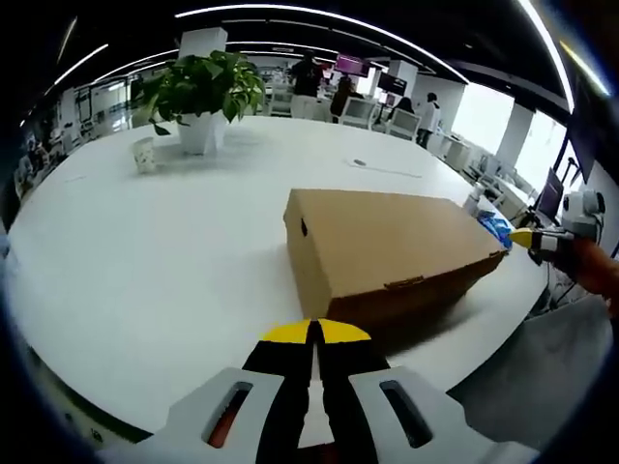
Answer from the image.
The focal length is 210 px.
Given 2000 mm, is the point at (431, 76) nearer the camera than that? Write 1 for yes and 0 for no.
0
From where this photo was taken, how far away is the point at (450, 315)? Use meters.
0.238 m
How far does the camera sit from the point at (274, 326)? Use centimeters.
19.9 cm
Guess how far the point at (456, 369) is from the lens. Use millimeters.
172 mm
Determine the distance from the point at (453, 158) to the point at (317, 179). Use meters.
4.664 m
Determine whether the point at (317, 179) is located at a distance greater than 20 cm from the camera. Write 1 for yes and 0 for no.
1
